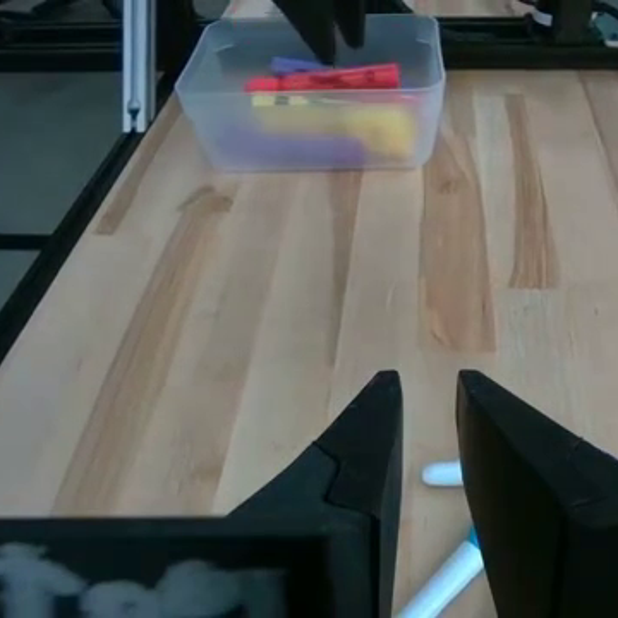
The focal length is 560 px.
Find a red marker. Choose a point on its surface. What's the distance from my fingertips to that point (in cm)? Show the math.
Where the fingertips would meet: pixel (438, 404), depth ≈ 10.9 cm
Red marker: pixel (378, 76), depth ≈ 42.7 cm
Ahead = object depth - fingertip depth = 42.7 - 10.9 = 31.8 cm
Right of the fingertips ≈ -1.5 cm
Down from the fingertips ≈ -19.6 cm
Distance = √(ahead² + right² + down²) = √(31.8² + (-1.5)² + (-19.6)²) = 37.4 cm
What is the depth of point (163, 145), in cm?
45.0
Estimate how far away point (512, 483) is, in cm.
7.6
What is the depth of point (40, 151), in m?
1.892
